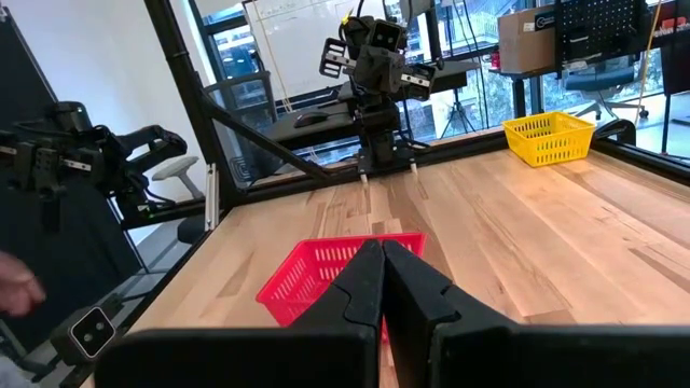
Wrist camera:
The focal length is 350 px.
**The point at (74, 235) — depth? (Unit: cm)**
219.7 centimetres

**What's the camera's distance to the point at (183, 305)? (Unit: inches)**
18.1 inches

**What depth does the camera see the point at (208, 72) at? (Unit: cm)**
356.3 centimetres

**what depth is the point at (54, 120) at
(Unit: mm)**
675 millimetres

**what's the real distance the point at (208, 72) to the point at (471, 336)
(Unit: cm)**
402.1 centimetres

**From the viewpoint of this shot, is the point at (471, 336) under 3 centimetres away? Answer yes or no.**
no

